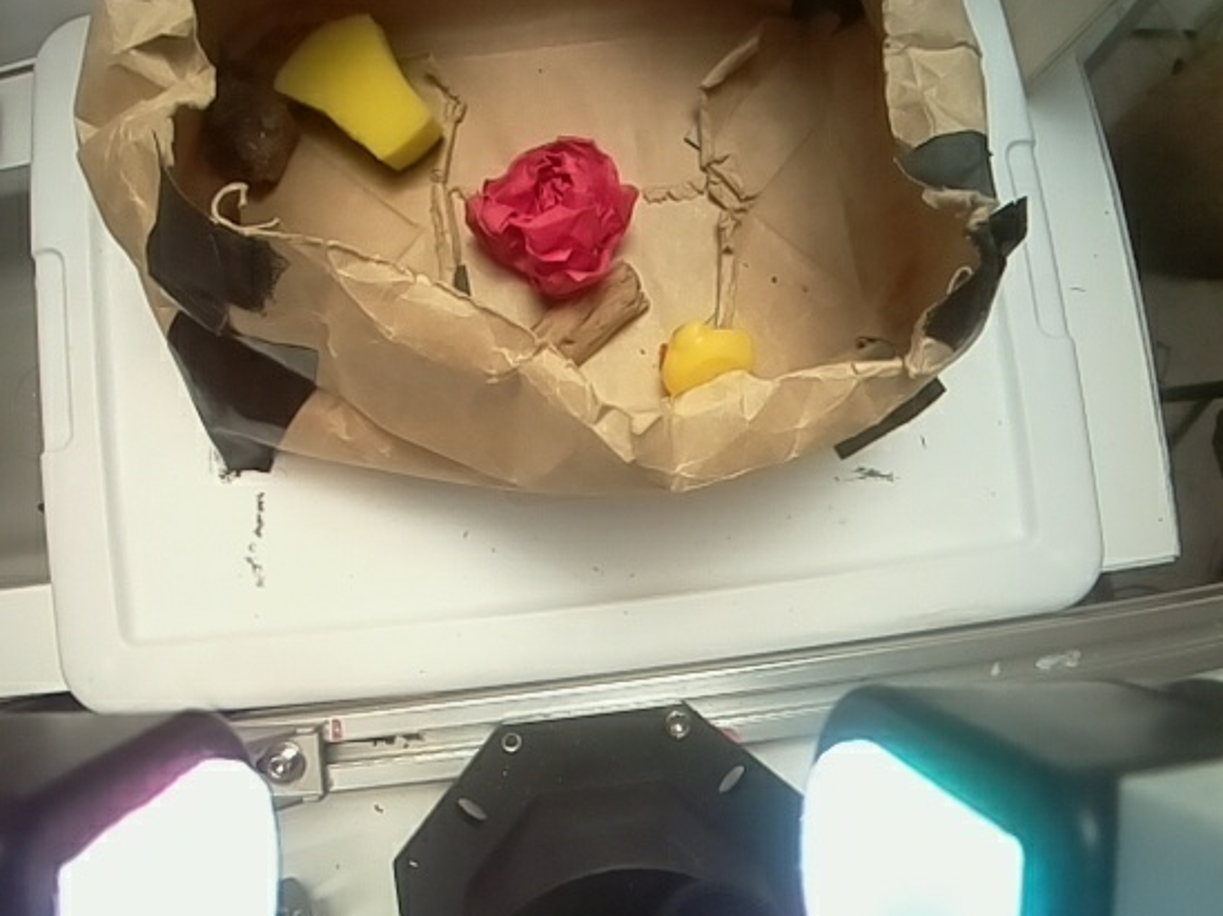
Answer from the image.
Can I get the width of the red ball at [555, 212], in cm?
5.3 centimetres.
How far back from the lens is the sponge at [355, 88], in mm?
263 millimetres.
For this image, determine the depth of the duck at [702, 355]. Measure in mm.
263 millimetres.
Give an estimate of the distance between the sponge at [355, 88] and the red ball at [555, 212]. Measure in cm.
9.1 centimetres.
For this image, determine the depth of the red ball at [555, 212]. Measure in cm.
24.7 centimetres.
